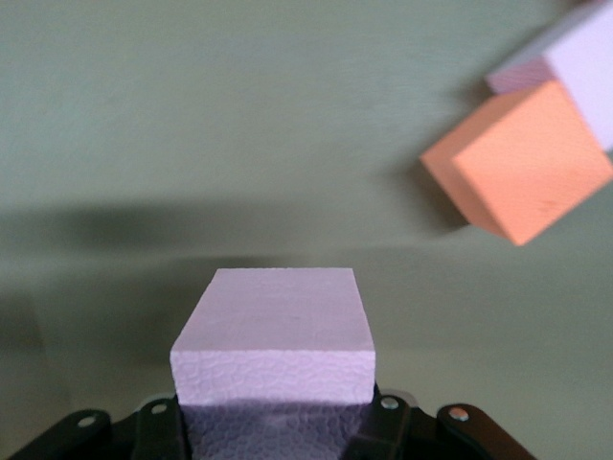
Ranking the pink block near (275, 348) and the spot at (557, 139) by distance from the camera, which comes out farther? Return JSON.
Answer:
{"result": "spot at (557, 139)"}
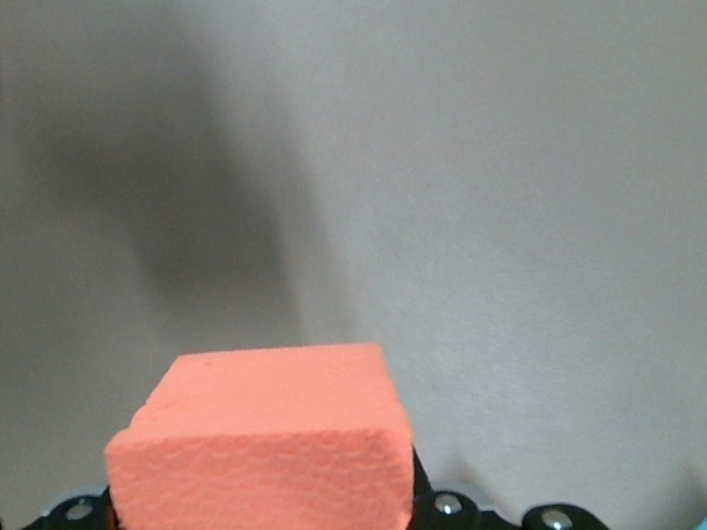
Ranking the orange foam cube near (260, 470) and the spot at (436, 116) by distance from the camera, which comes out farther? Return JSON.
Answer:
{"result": "spot at (436, 116)"}
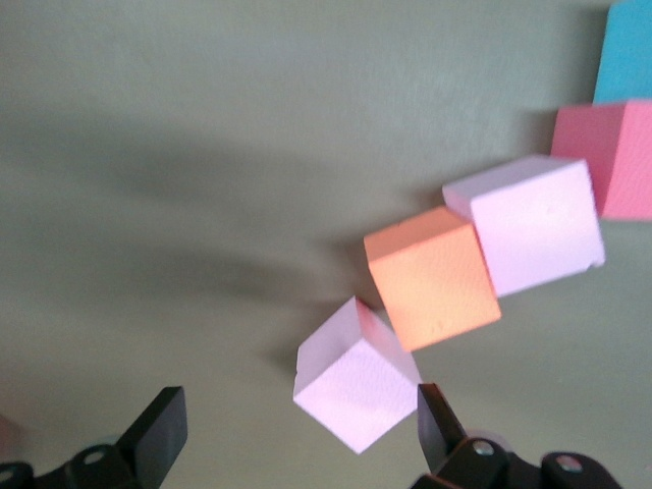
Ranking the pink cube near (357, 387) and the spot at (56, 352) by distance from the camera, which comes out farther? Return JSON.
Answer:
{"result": "spot at (56, 352)"}
